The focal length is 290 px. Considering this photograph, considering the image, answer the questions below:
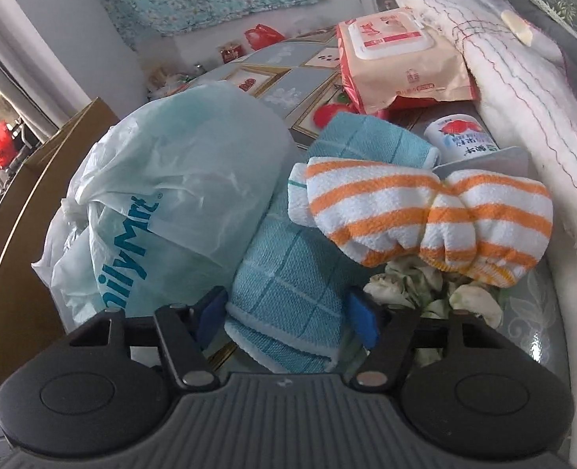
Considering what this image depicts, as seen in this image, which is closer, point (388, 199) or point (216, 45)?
point (388, 199)

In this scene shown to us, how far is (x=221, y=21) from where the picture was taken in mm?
1381

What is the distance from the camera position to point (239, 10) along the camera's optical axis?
1.338 meters

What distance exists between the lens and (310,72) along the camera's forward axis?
1.198ft

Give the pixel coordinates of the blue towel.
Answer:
[289, 274]

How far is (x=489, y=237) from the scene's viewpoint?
10.7 centimetres

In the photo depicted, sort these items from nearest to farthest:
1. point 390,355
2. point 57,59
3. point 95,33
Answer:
point 390,355, point 57,59, point 95,33

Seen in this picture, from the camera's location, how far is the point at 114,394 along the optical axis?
0.151 feet

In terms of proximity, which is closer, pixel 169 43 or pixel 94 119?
pixel 94 119

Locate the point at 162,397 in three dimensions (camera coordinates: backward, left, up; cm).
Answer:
(-4.9, 2.5, -3.3)

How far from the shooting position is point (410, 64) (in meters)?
0.210

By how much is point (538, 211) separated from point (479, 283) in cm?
4.6

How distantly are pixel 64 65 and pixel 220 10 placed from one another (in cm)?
92.4

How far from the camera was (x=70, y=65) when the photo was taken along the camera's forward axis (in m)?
0.994

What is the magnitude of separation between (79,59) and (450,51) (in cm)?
166.4

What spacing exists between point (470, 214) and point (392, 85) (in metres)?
0.163

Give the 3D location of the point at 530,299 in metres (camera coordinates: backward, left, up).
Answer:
(-0.128, -0.142, -0.039)

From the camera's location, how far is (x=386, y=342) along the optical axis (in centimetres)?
7.2

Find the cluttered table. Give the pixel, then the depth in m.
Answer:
[308, 81], 0.351 m
